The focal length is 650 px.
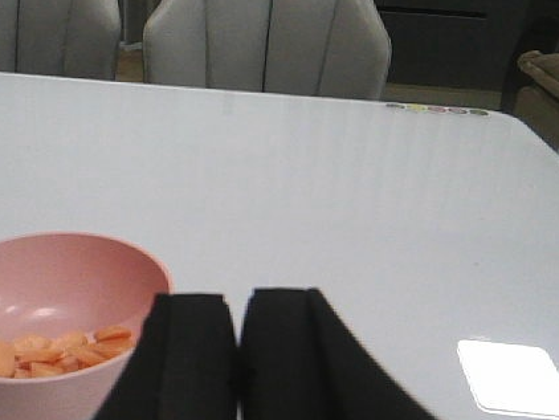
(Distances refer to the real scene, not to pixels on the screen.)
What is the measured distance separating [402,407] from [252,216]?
496 millimetres

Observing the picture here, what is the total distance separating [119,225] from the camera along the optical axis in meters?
0.541

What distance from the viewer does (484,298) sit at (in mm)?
505

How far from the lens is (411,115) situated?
86.9 cm

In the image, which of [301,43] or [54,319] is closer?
[54,319]

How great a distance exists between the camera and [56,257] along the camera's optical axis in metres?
0.402

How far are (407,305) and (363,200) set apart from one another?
166 mm

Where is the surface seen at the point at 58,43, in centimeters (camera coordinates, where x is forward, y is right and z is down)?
(128.6, -45.1, -34.1)

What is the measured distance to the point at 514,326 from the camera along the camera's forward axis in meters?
0.478

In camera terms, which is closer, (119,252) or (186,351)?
(186,351)

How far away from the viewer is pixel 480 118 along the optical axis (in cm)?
88.2

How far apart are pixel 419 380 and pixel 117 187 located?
32.8cm

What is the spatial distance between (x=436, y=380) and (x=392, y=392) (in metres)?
0.346

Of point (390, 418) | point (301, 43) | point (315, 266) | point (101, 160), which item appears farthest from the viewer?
point (301, 43)

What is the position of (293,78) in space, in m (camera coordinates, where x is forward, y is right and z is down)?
(1.300, 0.028, -0.263)

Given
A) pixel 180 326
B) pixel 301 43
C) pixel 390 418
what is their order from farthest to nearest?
pixel 301 43 > pixel 180 326 > pixel 390 418

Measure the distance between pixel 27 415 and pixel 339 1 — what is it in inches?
42.84

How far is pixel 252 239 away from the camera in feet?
1.793

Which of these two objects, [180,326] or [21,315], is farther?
[21,315]

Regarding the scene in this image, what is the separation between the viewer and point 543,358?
0.449 metres

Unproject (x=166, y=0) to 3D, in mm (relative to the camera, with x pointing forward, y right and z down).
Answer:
(1216, -216, -401)

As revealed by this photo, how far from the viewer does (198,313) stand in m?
0.111
